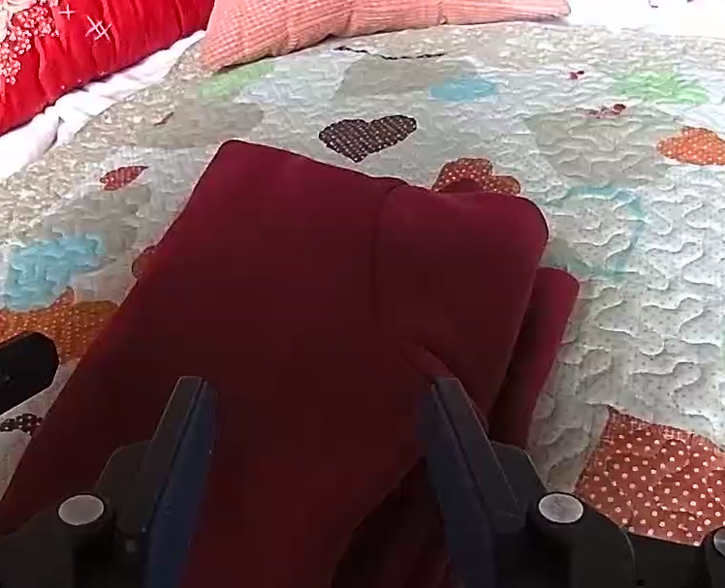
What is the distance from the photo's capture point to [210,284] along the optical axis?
0.889 ft

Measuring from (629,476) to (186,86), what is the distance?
58.8 cm

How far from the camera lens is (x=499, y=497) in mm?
86

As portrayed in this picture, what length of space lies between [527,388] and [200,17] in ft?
2.405

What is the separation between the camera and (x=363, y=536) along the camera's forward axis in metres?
0.174

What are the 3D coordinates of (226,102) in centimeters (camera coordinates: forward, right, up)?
(56.5, -13.5, 19.1)

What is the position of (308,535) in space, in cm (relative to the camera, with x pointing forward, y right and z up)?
(17.3, -1.5, -7.4)

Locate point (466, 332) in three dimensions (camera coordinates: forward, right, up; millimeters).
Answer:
(228, 40, -15)

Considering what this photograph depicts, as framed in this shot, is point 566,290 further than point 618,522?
Yes

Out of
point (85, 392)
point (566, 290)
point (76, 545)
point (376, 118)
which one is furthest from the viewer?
point (376, 118)

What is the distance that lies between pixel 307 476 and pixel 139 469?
10.5 centimetres

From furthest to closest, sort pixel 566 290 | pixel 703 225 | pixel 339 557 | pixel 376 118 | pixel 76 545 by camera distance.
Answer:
pixel 376 118 → pixel 703 225 → pixel 566 290 → pixel 339 557 → pixel 76 545

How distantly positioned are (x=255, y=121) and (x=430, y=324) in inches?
14.48

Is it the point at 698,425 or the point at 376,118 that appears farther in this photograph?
the point at 376,118

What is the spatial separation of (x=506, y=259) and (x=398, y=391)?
88 mm

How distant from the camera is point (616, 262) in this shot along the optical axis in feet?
1.044

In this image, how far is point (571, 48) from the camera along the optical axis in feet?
1.795

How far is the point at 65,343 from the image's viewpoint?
33.0cm

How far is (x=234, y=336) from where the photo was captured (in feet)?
0.799

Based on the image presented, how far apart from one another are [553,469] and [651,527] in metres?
0.049

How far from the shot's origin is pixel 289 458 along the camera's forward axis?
0.194 metres

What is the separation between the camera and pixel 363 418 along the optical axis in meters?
0.199

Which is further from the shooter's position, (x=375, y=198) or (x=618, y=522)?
(x=375, y=198)
